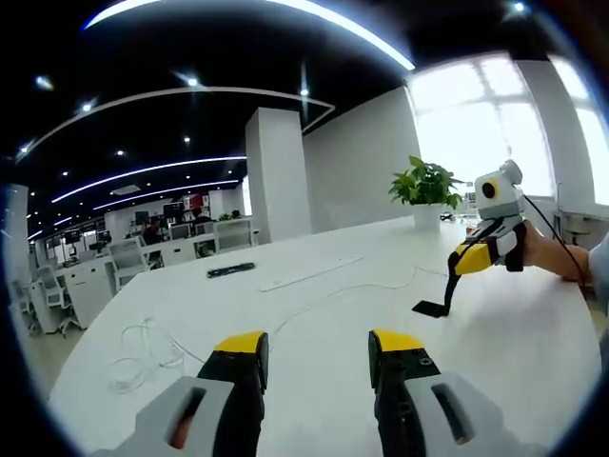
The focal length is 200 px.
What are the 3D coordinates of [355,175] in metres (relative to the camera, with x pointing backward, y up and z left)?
(-2.910, 0.985, -0.629)

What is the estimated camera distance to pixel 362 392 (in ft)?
0.436

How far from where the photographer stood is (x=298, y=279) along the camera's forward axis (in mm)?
442

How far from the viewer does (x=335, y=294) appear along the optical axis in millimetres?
348

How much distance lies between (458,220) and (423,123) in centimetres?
164.7

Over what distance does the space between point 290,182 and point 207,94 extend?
193.4cm

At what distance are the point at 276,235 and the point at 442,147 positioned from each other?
2.401 meters

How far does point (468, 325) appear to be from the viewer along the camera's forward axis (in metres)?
0.179

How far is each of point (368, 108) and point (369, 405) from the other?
3186 millimetres

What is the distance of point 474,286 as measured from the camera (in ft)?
0.872

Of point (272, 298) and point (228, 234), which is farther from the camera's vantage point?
point (228, 234)

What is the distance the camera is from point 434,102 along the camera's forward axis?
1.675 metres

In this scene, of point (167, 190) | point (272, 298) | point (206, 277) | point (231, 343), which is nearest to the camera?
point (231, 343)

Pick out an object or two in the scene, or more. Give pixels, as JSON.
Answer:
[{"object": "table", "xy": [533, 332]}]

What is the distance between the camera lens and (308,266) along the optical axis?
534 millimetres

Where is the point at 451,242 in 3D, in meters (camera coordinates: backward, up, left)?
(-0.575, -0.006, -0.472)

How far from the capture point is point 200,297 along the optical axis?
1.250 feet

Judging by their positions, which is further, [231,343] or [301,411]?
[301,411]
